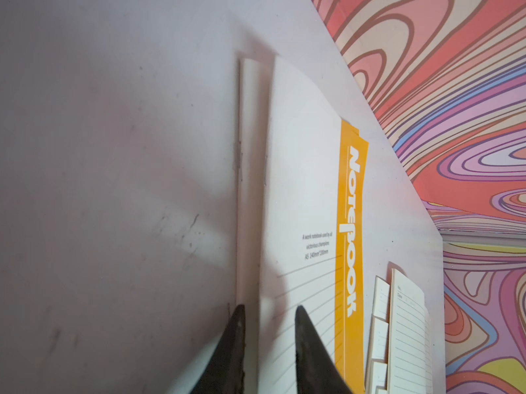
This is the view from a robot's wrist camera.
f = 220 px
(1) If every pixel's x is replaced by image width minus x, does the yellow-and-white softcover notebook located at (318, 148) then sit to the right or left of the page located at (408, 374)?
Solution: Right
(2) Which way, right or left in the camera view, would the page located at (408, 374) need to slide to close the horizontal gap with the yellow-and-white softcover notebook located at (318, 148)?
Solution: Left
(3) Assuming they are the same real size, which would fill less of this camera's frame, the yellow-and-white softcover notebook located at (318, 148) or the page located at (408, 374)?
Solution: The page
